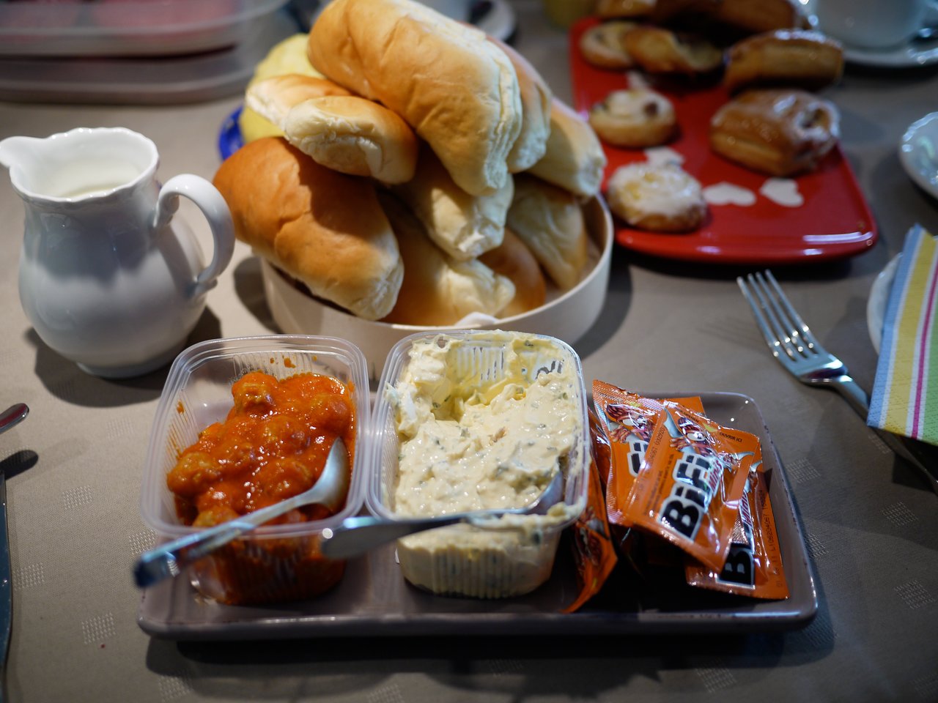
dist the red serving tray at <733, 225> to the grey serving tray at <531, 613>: 39.8 centimetres
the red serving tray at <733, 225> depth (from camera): 74.2 centimetres
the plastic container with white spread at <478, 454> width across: 10.8 centimetres
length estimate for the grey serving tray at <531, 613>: 31.7 centimetres
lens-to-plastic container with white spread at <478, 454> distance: 47.8 centimetres
